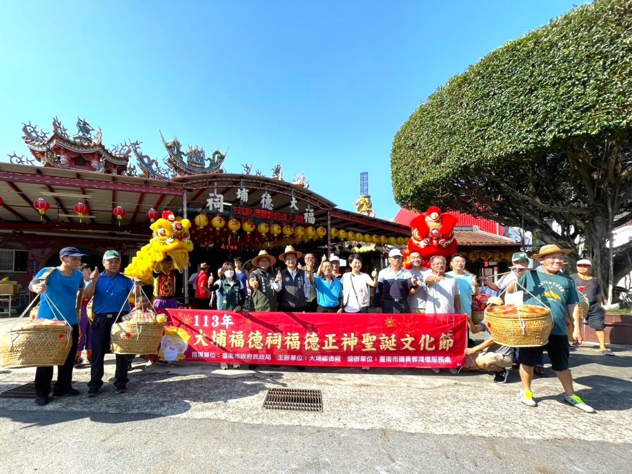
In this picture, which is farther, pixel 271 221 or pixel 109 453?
pixel 271 221

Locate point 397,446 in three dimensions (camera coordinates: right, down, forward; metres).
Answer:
(0.66, 1.71, 2.59)

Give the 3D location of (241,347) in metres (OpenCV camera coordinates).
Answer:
(-1.07, 1.58, 4.55)

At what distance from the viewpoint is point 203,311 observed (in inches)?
185

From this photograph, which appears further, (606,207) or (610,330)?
(606,207)

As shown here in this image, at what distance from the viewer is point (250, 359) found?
14.9 feet

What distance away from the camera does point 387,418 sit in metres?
3.10

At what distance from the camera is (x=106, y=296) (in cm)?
382

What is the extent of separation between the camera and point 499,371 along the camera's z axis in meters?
4.22

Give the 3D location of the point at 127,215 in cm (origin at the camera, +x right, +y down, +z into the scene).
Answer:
(-664, -76, 1124)

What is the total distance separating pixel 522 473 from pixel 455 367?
2326 mm

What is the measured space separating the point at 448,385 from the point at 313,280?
2.29 meters

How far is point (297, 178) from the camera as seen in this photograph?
59.5ft

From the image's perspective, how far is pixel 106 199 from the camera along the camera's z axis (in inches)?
362

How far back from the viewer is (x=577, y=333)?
348cm

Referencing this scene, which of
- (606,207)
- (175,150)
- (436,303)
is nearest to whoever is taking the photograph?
(436,303)

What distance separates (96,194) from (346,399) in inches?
339

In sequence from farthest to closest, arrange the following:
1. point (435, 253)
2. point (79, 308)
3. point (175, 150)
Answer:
1. point (175, 150)
2. point (435, 253)
3. point (79, 308)

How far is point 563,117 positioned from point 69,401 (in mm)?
9530

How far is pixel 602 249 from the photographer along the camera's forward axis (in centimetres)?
833

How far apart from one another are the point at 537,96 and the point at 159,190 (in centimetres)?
903

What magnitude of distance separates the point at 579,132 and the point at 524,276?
484cm

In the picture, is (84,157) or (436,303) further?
(84,157)
